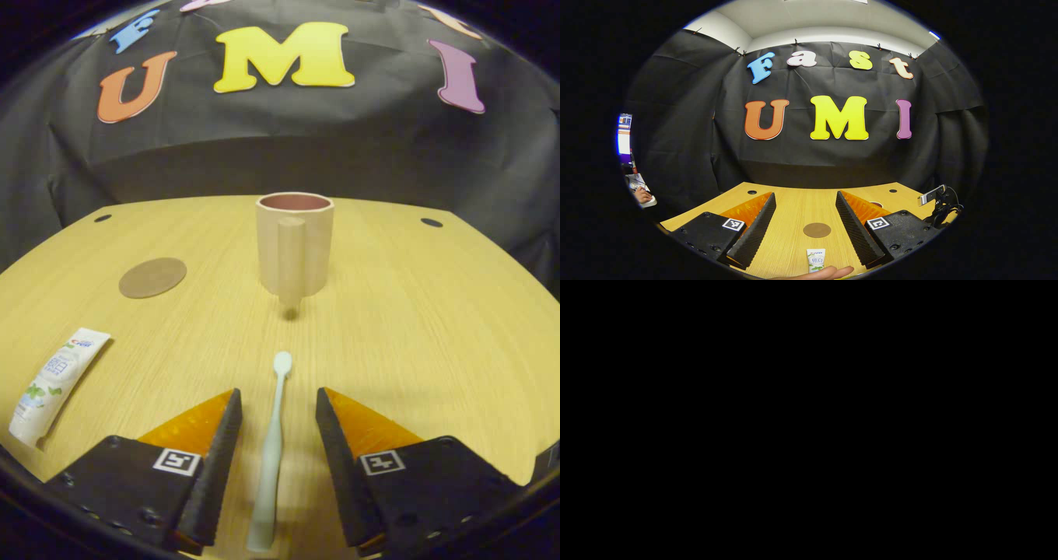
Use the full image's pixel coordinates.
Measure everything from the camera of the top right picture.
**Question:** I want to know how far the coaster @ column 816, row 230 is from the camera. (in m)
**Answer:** ~0.310 meters

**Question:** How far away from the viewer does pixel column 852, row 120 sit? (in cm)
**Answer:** ~67.2 centimeters

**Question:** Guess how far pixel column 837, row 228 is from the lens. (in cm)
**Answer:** ~31.2 centimeters

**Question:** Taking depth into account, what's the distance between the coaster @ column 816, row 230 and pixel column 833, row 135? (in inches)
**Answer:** ~21.1 inches

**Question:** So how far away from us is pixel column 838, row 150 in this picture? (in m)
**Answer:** ~0.674 meters

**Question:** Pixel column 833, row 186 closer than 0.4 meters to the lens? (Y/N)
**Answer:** N

